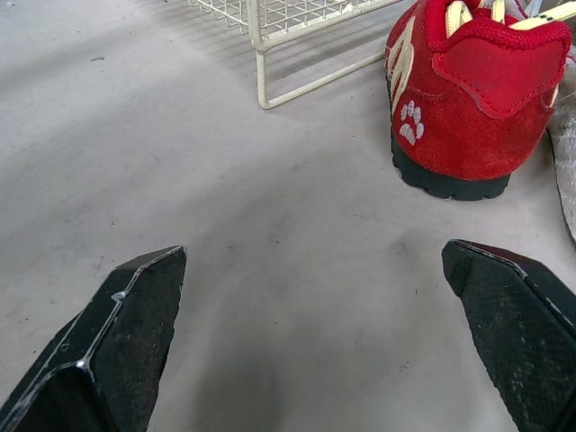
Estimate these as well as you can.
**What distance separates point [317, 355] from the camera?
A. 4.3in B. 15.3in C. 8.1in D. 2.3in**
A

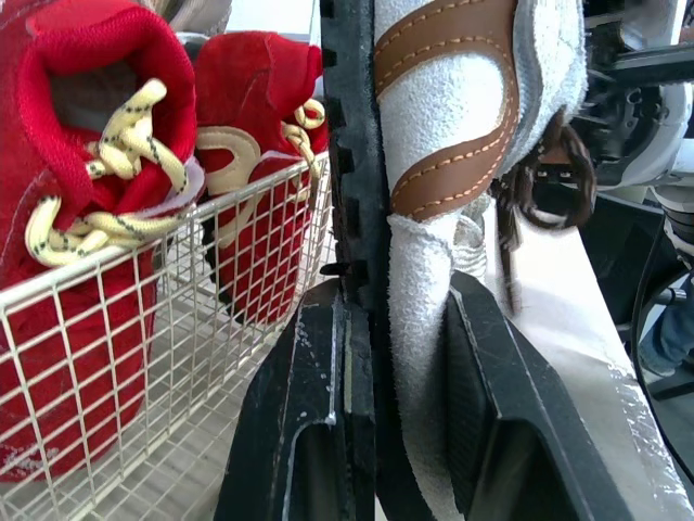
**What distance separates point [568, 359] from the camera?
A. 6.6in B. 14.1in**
B

